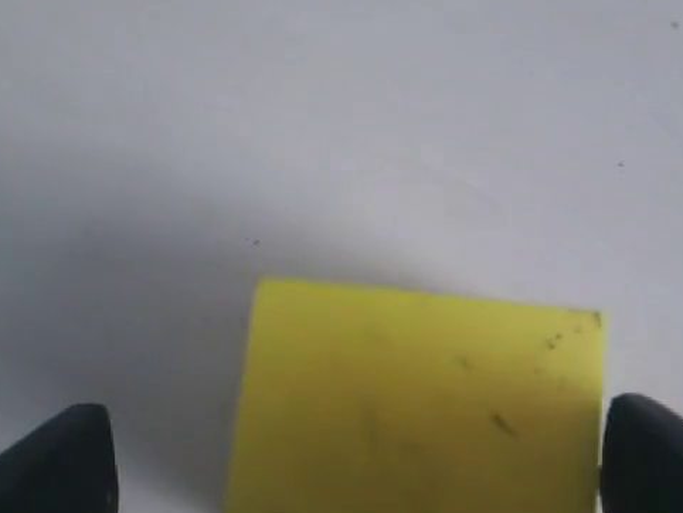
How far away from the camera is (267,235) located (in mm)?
188

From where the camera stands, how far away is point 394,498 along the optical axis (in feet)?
0.356

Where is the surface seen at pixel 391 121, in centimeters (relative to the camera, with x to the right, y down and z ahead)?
(1.4, -3.7, 19.1)

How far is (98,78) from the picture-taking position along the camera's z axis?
7.98 inches

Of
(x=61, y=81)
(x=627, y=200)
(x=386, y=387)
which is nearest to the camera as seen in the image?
(x=386, y=387)

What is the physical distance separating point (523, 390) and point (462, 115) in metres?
0.098

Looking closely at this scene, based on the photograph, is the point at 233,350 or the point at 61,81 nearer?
the point at 233,350

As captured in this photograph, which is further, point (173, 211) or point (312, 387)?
point (173, 211)

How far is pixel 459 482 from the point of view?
0.355 ft

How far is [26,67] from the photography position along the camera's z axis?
20.6 cm

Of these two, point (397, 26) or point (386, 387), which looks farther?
point (397, 26)

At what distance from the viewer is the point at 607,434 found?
116 millimetres

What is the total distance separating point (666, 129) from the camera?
0.183 metres

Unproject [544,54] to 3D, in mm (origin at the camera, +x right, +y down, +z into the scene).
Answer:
(55, -55, 190)

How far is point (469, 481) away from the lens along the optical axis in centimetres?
10.8

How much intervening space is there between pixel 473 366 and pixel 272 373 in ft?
0.108

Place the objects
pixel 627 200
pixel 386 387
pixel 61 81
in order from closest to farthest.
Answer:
pixel 386 387
pixel 627 200
pixel 61 81

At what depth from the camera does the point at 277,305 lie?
120 mm

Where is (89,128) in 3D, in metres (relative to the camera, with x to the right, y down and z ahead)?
(-0.071, -0.036, 0.200)

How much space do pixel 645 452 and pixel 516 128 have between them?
4.14 inches

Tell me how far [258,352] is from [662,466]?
0.208 ft

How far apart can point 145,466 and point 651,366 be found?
0.423 ft

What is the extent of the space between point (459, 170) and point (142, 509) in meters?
0.119
